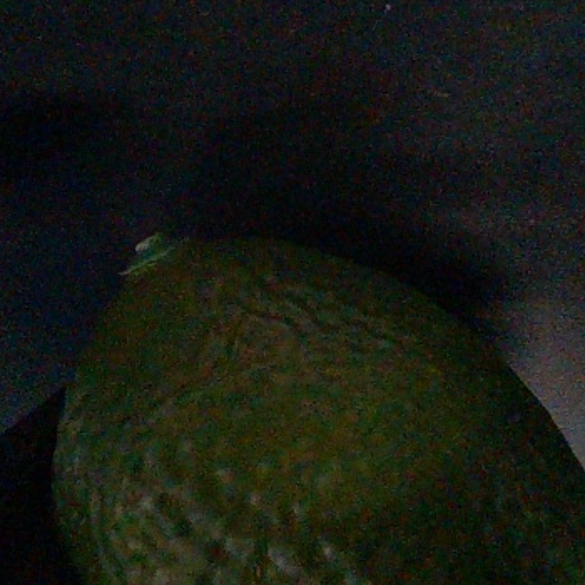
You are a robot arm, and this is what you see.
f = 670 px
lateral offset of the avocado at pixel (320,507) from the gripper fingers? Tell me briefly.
About 0.6 cm left.
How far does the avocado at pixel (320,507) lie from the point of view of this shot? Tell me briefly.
That's 6.3 cm.
